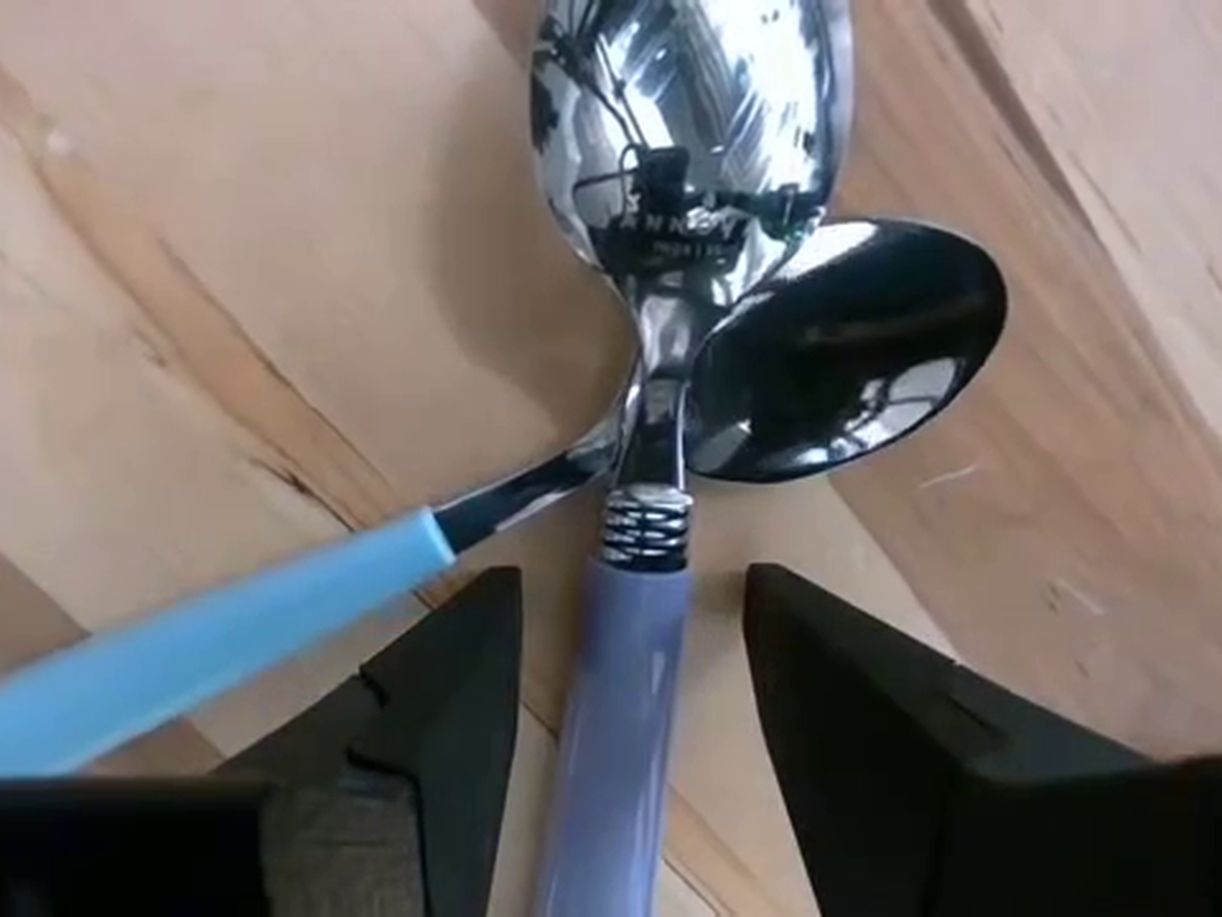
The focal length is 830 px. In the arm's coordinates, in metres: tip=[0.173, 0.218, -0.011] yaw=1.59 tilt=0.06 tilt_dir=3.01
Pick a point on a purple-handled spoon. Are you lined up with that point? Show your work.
Purple-handled spoon: at (612, 701)
Where the gripper would land: (637, 601)
Offset right in the image ≈ -0.003 m
Offset up in the image ≈ -0.011 m
Image right, in the arm's axes = (cos(yaw), sin(yaw)) = (cos(1.59), sin(1.59)) = (-0.019, 1.000)
Image up, in the arm's axes = (-sin(yaw), cos(yaw)) = (-1.000, -0.019)
Move = offset right × image right + offset up × image up = -0.003 × (-0.019, 1.000) + (-0.011) × (-1.000, -0.019) = (0.011, -0.003) m
Goal = tip + move = (0.173, 0.218) + (0.011, -0.003) = (0.184, 0.215) m
Length of the move = √(0.011² + (-0.003)²) = 0.011 m
Lined up (within 0.02 m)? 0.011 < 0.02, so yes
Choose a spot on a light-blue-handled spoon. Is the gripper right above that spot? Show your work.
Light-blue-handled spoon: at (164, 650)
Where the gripper would land: (637, 601)
Offset right in the image ≈ -0.061 m
Offset up in the image ≈ -0.005 m
Image right, in the arm's axes = (cos(yaw), sin(yaw)) = (cos(1.59), sin(1.59)) = (-0.019, 1.000)
Image up, in the arm's axes = (-sin(yaw), cos(yaw)) = (-1.000, -0.019)
Move = offset right × image right + offset up × image up = -0.061 × (-0.019, 1.000) + (-0.005) × (-1.000, -0.019) = (0.006, -0.061) m
Goal = tip + move = (0.173, 0.218) + (0.006, -0.061) = (0.179, 0.157) m
Length of the move = √(0.006² + (-0.061)²) = 0.061 m
Lined up (within 0.02 m)? 0.061 ≥ 0.02, so no
